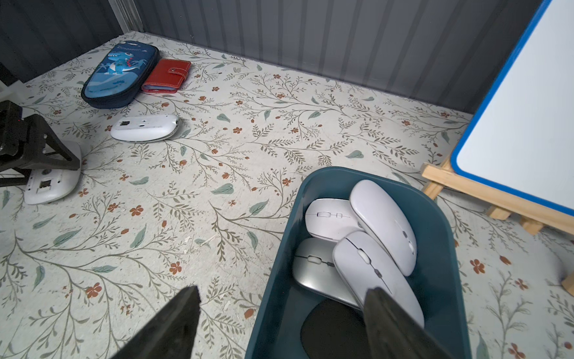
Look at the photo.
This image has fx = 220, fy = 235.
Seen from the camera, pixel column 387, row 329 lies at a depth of 0.08 meters.
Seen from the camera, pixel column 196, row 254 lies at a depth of 0.28 meters.
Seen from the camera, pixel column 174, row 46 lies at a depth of 0.60 meters.
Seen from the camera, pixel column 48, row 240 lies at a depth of 0.28 meters.
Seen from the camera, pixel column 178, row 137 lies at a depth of 0.40 meters.
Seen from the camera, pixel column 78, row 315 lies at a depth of 0.24 meters.
